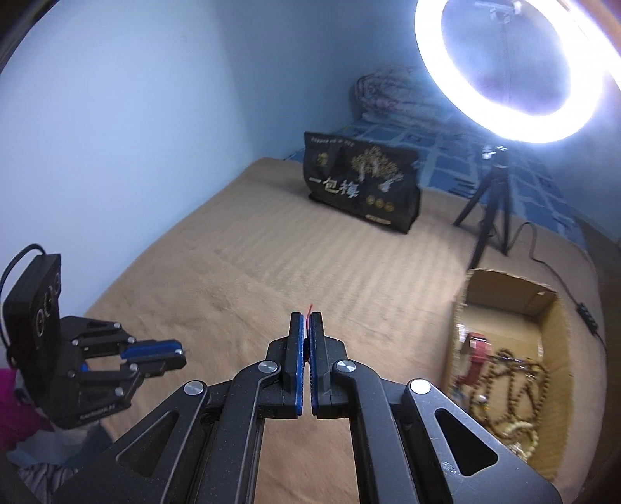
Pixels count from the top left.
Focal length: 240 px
Input: From where this photo was taken, how far away is the spot at (x=465, y=259)? Measure in centimeters.
Output: 33.4
Input: Is distance camera to the spot at (x=398, y=284) smaller than 10 cm?
Output: No.
Input: What's the camera depth reading for the spot at (x=291, y=309)? Measure in centimeters.
Output: 31.8
Input: Checking: how far is the spot at (x=183, y=283) from my camera right now? Measure in centimeters.
Output: 37.9
Input: Measure how far the spot at (x=361, y=260) and the spot at (x=465, y=259) are from each other. Measure in centimeters.
Output: 18.2
